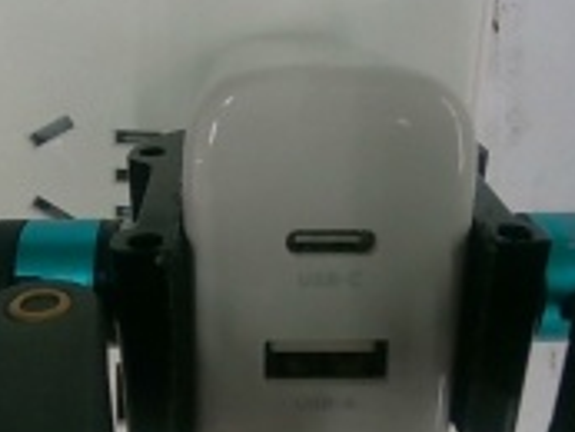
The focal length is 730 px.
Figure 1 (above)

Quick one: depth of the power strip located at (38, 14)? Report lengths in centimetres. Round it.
11
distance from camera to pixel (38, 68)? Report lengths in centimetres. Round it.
11
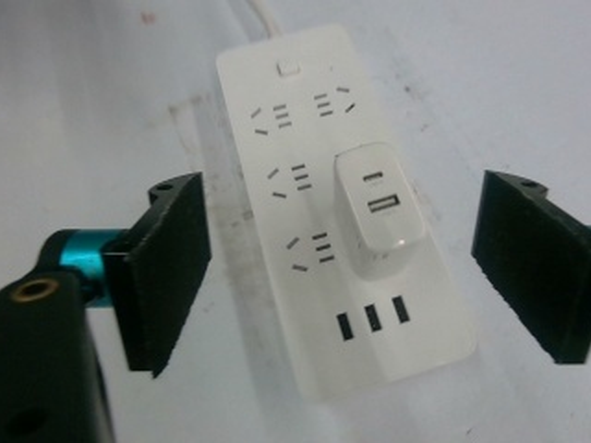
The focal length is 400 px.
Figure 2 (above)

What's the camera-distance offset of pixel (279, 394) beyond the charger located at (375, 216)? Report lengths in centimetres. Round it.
5
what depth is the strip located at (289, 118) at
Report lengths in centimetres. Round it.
23
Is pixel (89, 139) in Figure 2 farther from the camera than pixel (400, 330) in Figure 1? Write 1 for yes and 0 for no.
1
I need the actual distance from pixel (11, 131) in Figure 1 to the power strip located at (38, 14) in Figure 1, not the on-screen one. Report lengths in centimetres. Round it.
2
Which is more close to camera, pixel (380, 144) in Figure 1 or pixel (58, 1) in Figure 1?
pixel (380, 144) in Figure 1
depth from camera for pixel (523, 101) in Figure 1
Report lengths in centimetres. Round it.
15
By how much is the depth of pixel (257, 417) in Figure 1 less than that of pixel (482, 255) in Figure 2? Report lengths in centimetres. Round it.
3
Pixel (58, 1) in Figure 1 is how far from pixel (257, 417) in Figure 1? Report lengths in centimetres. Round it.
7
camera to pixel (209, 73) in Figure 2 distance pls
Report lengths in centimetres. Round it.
29
